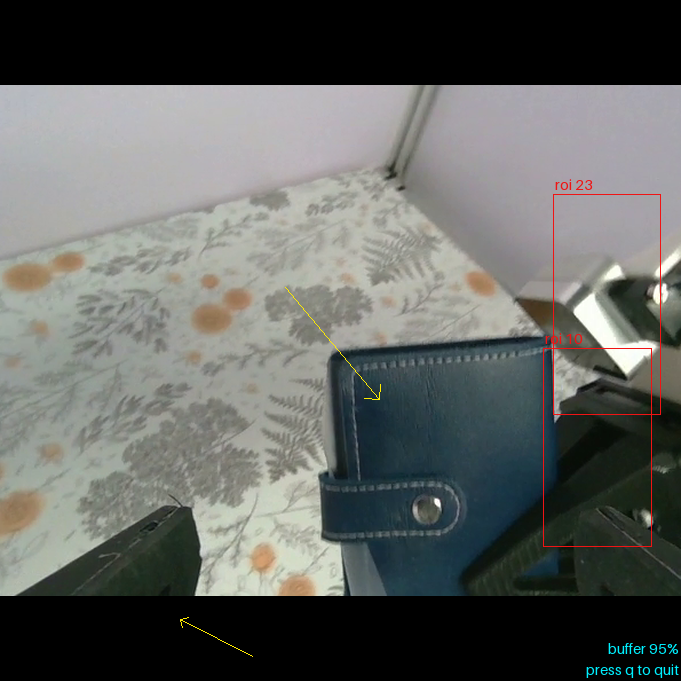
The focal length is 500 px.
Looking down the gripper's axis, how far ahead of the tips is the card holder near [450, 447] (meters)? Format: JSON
{"estimate_m": 0.066}
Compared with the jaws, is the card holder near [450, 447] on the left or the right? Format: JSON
{"estimate": "right"}
